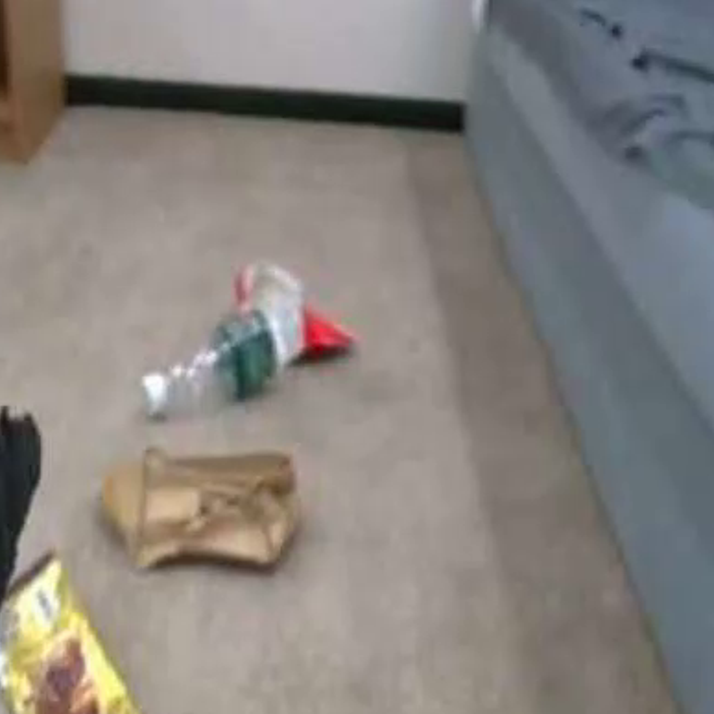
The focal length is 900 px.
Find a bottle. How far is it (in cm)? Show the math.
Location: (251, 345)
Edge pixels: (166, 418), (301, 290)
Size in the image = √((301 − 166)² + (418 − 290)²) = 186 px
Actual size ≈ 20.7 cm
Depth = focal length × actual size / size in the image = 900 × 20.7 / 186 = 100.2 cm
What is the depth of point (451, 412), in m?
1.030
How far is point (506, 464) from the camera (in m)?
0.960
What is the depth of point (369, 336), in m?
1.158
